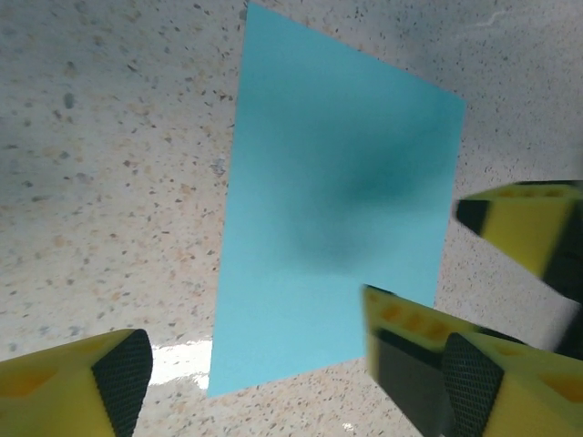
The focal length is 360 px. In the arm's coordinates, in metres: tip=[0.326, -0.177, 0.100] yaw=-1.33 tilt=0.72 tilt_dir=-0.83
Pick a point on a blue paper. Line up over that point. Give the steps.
Blue paper: at (347, 141)
Where the gripper would land: (179, 269)
Offset right in the image ≈ 0.104 m
Offset up in the image ≈ 0.061 m
Image right, in the arm's axes = (cos(yaw), sin(yaw)) = (cos(-1.33), sin(-1.33)) = (0.238, -0.971)
Image up, in the arm's axes = (-sin(yaw), cos(yaw)) = (0.971, 0.238)
Move = offset right × image right + offset up × image up = 0.104 × (0.238, -0.971) + 0.061 × (0.971, 0.238) = (0.084, -0.086) m
New position = tip + move = (0.326, -0.177) + (0.084, -0.086) = (0.410, -0.263) m
Length of the move = √(0.084² + (-0.086)²) = 0.120 m
Lined up already (within 0.02 m)? 0.120 ≥ 0.02, so no
